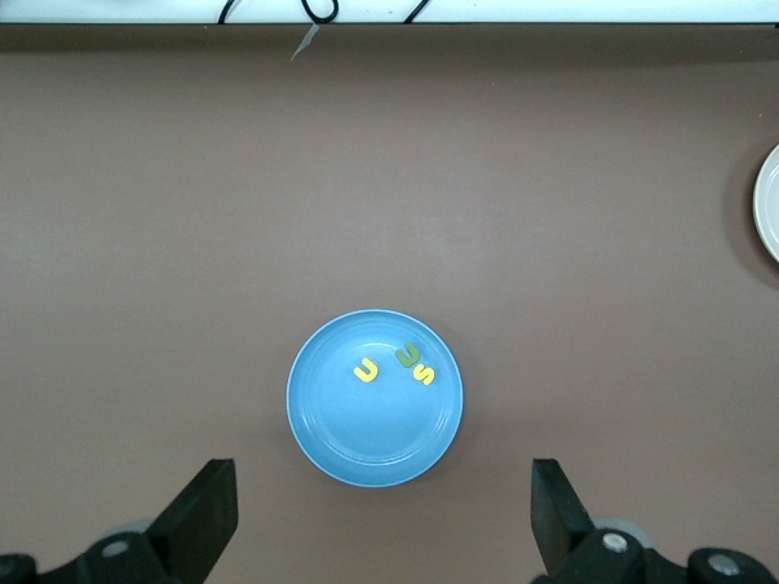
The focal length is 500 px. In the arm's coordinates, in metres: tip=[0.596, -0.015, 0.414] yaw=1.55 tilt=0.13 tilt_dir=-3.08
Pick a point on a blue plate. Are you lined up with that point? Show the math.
Blue plate: at (375, 384)
Spot straight below the gripper: (413, 347)
Gap right in the picture ≈ -0.045 m
Gap up in the picture ≈ -0.043 m
Picture right, in the arm's axes = (cos(yaw), sin(yaw)) = (cos(1.55), sin(1.55)) = (0.021, 1.000)
Picture up, in the arm's axes = (-sin(yaw), cos(yaw)) = (-1.000, 0.021)
Move = gap right × picture right + gap up × picture up = -0.045 × (0.021, 1.000) + (-0.043) × (-1.000, 0.021) = (0.042, -0.046) m
New position = tip + move = (0.596, -0.015) + (0.042, -0.046) = (0.638, -0.061) m
Length of the move = √(0.042² + (-0.046)²) = 0.062 m
Lined up (within 0.02 m)? 0.062 ≥ 0.02, so no
